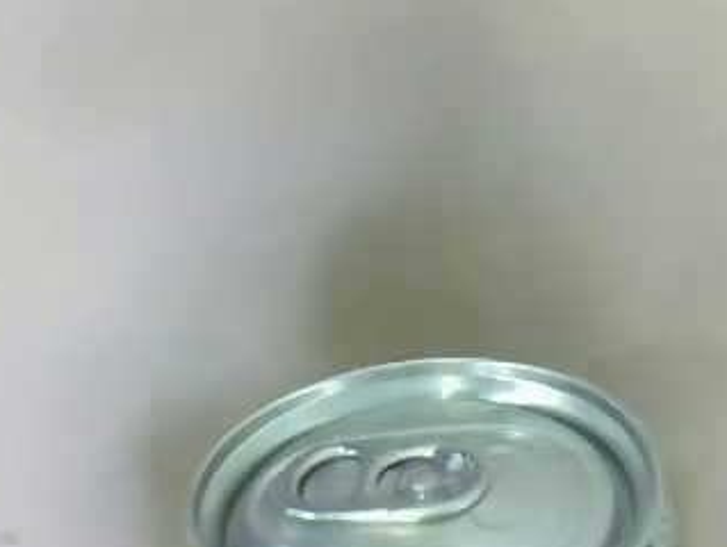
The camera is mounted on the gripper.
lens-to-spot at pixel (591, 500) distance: 10.3 centimetres.
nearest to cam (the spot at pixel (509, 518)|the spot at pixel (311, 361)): The spot at pixel (509, 518).
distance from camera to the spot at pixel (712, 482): 15.4 centimetres.
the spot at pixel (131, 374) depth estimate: 15.4 centimetres.
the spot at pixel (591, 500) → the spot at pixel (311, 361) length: 6.5 centimetres.
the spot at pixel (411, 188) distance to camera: 14.6 centimetres.
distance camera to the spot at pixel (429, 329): 15.0 centimetres.
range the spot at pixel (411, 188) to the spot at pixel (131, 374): 6.4 centimetres.
